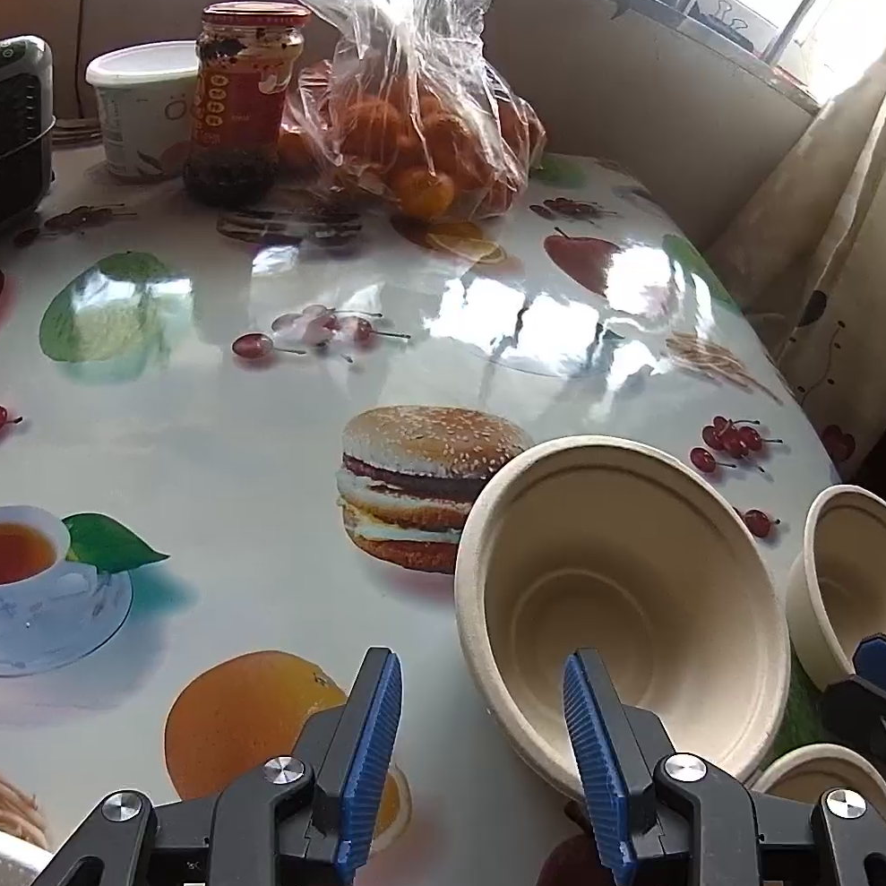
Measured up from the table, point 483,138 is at 6.0 cm.
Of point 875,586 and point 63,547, point 63,547 is lower.
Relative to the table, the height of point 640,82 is 11.4 cm.
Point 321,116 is 4.5 cm above the table.
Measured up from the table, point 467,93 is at 8.4 cm.
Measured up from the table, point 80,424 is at 0.0 cm.
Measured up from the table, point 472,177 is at 3.8 cm.
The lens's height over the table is 18.3 cm.
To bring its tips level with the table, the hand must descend 5.9 cm.
